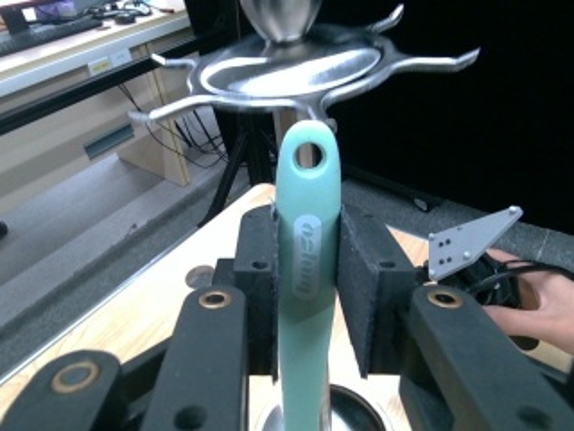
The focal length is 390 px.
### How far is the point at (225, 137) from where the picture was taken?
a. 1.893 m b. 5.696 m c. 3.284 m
a

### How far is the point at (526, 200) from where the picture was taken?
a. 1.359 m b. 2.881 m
a

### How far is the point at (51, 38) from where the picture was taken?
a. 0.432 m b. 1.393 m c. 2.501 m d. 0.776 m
b

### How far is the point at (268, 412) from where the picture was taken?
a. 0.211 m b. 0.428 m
b

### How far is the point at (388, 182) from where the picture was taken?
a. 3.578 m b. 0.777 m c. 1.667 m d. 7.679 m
c

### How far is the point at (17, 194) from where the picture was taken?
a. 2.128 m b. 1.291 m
b

